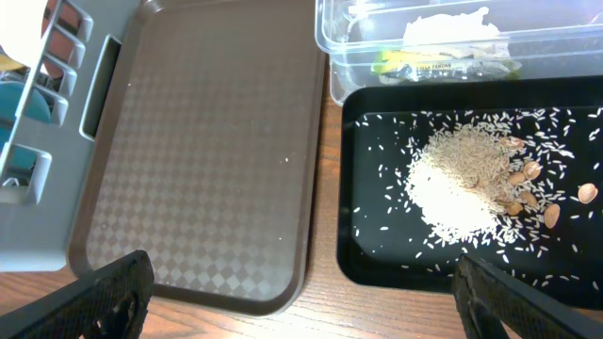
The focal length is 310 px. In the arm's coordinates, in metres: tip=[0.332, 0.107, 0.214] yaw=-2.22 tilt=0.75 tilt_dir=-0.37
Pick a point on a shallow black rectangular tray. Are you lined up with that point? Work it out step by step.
Shallow black rectangular tray: at (373, 252)
Going straight down, the gripper lands at: (354, 266)
Error right in the picture ≈ 0.019 m
Error up in the picture ≈ 0.013 m
Picture right, in the arm's axes = (cos(yaw), sin(yaw)) = (cos(-2.22), sin(-2.22)) = (-0.605, -0.797)
Picture up, in the arm's axes = (-sin(yaw), cos(yaw)) = (0.797, -0.605)
Move = error right × picture right + error up × picture up = 0.019 × (-0.605, -0.797) + 0.013 × (0.797, -0.605) = (-0.001, -0.023) m
Target = tip + move = (0.332, 0.107) + (-0.001, -0.023) = (0.331, 0.084) m
Length of the move = √((-0.001)² + (-0.023)²) = 0.023 m
Lined up (within 0.02 m)? 0.023 ≥ 0.02, so no
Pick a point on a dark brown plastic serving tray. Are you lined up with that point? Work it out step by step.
Dark brown plastic serving tray: at (198, 194)
Going straight down, the gripper lands at: (354, 266)
Error right in the picture ≈ -0.179 m
Error up in the picture ≈ 0.079 m
Picture right, in the arm's axes = (cos(yaw), sin(yaw)) = (cos(-2.22), sin(-2.22)) = (-0.605, -0.797)
Picture up, in the arm's axes = (-sin(yaw), cos(yaw)) = (0.797, -0.605)
Move = error right × picture right + error up × picture up = -0.179 × (-0.605, -0.797) + 0.079 × (0.797, -0.605) = (0.171, 0.095) m
Target = tip + move = (0.332, 0.107) + (0.171, 0.095) = (0.503, 0.202) m
Length of the move = √(0.171² + 0.095²) = 0.196 m
Lined up (within 0.02 m)? 0.196 ≥ 0.02, so no
